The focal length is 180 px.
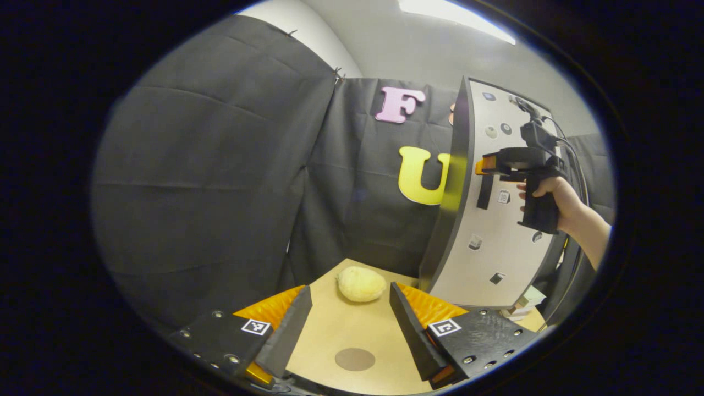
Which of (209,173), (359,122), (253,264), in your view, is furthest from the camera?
(359,122)

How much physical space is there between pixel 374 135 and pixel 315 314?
1.045 meters

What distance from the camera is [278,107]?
775 mm

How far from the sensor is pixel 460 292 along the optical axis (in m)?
0.370

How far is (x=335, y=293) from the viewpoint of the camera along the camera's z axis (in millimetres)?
602

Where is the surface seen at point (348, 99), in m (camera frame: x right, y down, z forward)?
(-0.012, -0.805, 1.023)

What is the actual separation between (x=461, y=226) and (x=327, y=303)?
522 mm

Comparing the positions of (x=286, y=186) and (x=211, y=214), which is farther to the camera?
(x=286, y=186)

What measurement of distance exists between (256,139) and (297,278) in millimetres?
990

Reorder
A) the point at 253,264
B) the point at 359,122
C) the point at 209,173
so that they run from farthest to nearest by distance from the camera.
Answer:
the point at 359,122, the point at 253,264, the point at 209,173

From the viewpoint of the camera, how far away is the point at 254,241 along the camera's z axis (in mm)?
794

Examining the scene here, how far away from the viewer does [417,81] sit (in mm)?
918

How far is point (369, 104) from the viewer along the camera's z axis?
97.8cm

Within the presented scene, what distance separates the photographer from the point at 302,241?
1.037 meters

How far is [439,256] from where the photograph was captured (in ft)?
1.442

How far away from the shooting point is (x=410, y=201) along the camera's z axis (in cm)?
87.1

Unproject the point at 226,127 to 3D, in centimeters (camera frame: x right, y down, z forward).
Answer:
(-54.5, -37.2, 56.3)

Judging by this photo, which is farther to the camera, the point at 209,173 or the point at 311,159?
the point at 311,159

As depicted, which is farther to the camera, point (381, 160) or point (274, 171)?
point (381, 160)

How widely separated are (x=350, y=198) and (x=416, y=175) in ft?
1.293

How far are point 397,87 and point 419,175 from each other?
75.9cm

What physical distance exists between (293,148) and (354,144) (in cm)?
35.6

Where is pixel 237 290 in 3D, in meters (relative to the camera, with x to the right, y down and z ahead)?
(-0.614, 0.546, 0.693)
